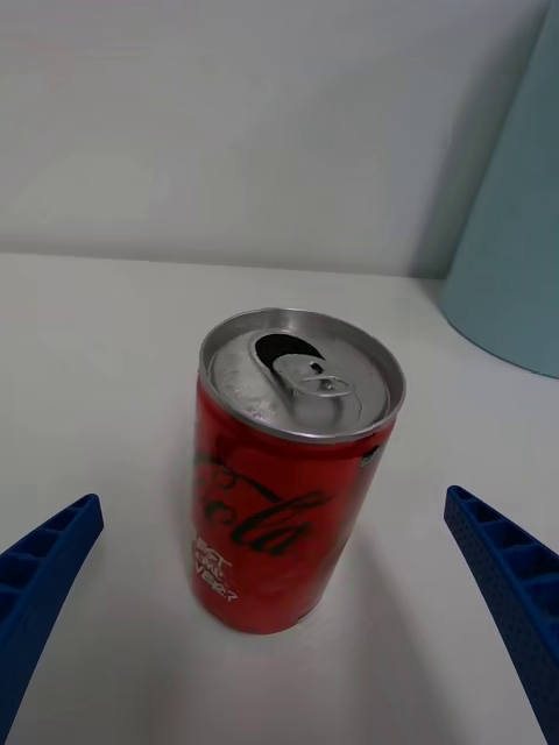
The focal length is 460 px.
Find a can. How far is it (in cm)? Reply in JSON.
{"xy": [290, 433], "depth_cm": 9.7}
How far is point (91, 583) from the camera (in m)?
0.163
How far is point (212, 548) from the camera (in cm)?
13.5
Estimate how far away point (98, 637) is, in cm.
14.9
